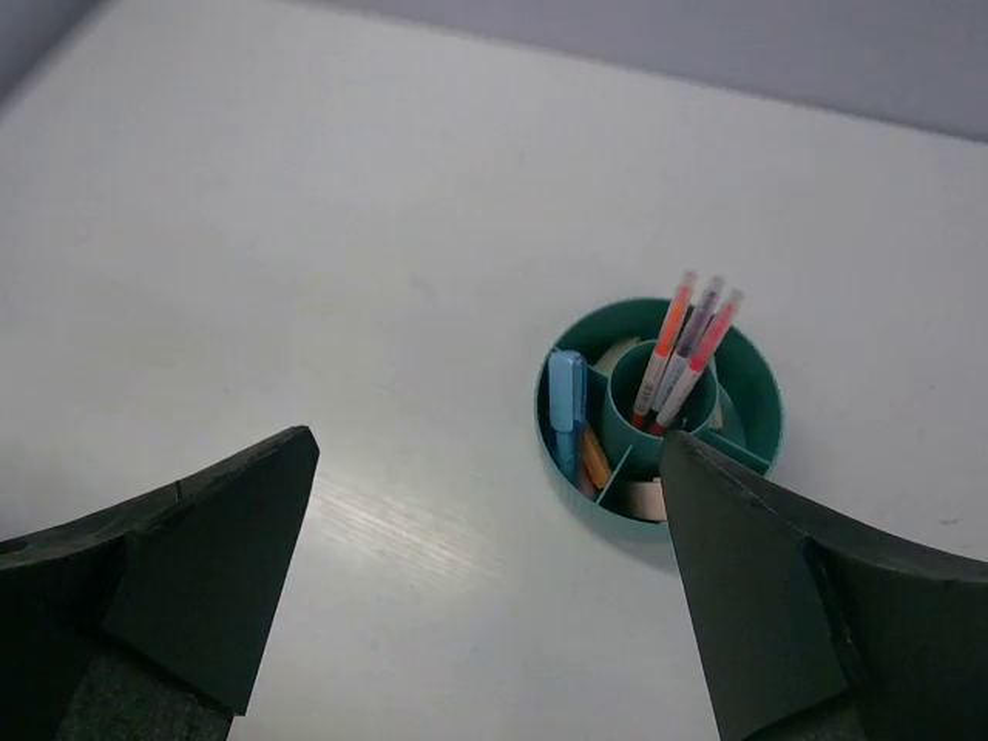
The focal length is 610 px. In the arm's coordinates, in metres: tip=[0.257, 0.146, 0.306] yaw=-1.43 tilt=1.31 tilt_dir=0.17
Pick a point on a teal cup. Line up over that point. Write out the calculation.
Teal cup: pixel (758, 386)
Spot straight below the gripper: (536, 575)
Offset right in the picture ≈ 0.147 m
Offset up in the picture ≈ 0.108 m
Picture right, in the arm's axes = (cos(yaw), sin(yaw)) = (cos(-1.43), sin(-1.43)) = (0.140, -0.990)
Picture up, in the arm's axes = (-sin(yaw), cos(yaw)) = (0.990, 0.140)
Move = offset right · picture right + offset up · picture up = 0.147 · (0.140, -0.990) + 0.108 · (0.990, 0.140) = (0.128, -0.130) m
Target = tip + move = (0.257, 0.146) + (0.128, -0.130) = (0.385, 0.016) m
Distance to move = √(0.128² + (-0.130)²) = 0.182 m
Lined up already (within 0.02 m)? 0.182 ≥ 0.02, so no
